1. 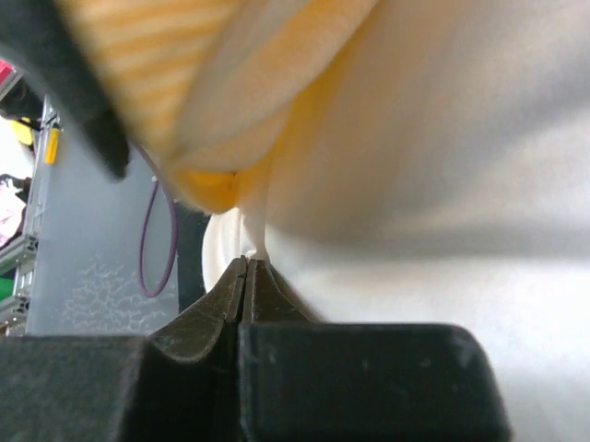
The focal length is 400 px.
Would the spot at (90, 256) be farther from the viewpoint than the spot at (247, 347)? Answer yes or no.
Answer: yes
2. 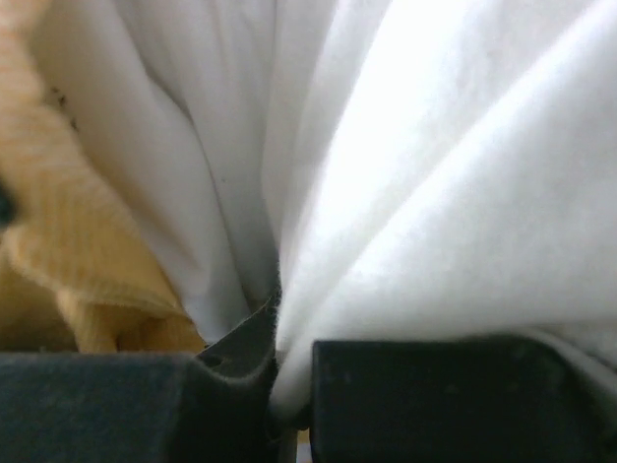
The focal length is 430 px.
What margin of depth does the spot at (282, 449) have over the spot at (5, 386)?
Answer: 3.2 cm
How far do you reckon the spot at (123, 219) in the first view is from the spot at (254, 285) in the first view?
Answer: 53.9 cm
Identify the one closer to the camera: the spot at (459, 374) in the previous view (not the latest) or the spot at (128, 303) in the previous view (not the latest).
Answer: the spot at (459, 374) in the previous view (not the latest)
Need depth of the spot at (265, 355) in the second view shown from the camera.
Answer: 7.8 cm
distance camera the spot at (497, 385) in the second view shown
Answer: 3.1 cm
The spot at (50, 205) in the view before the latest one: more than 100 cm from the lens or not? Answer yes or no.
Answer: no
